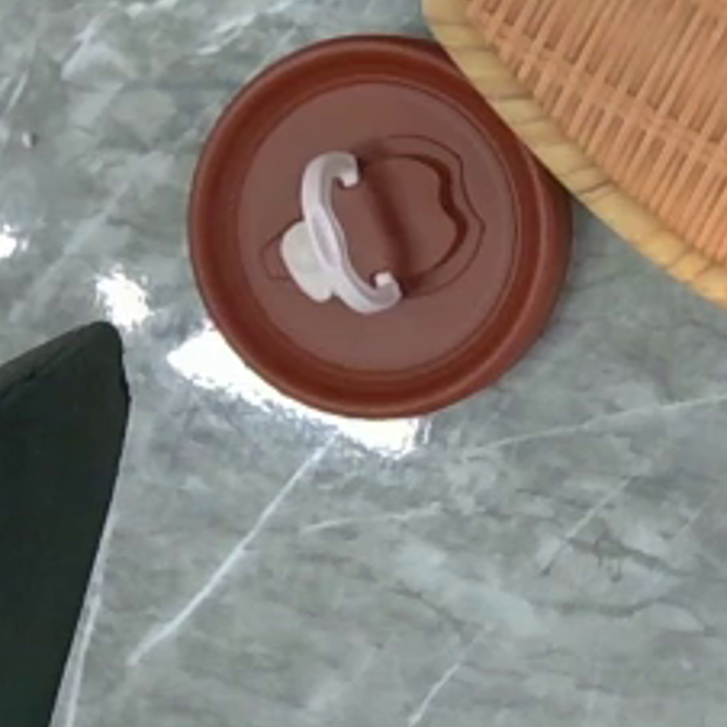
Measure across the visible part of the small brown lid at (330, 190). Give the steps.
True span ≈ 11.4 cm
Edge pixels: (242, 88), (493, 381)
Span in pixels = √((493 − 242)² + (381 − 88)²) = 386 px
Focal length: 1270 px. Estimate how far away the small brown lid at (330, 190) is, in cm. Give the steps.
Distance = focal length × true span / span in pixels = 1270 × 11.4 / 386 = 37.5 cm
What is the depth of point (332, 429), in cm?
39.6
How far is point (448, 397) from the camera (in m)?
0.370
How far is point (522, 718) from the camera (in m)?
0.388
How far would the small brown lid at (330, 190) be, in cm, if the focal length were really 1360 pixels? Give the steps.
Distance = focal length × true span / span in pixels = 1360 × 11.4 / 386 = 40.2 cm
